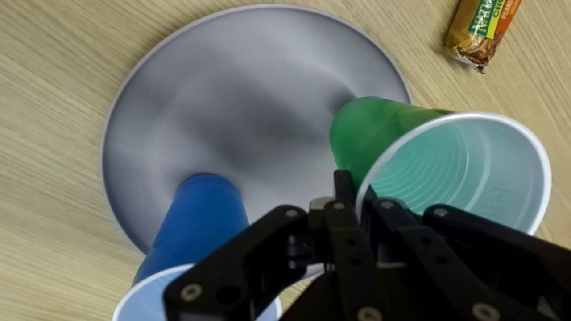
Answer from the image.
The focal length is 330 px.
Depth-wise, the point at column 178, row 179 or the blue cup at column 200, row 219: which comes first?
blue cup at column 200, row 219
whether the wrapped granola bar at column 482, row 29 is farther from the viewer than the point at column 224, row 279
Return a boolean.
true
Is the distance from the camera to the point at column 293, row 238 smaller than the distance from the camera to the point at column 479, row 90? Return a boolean.
true
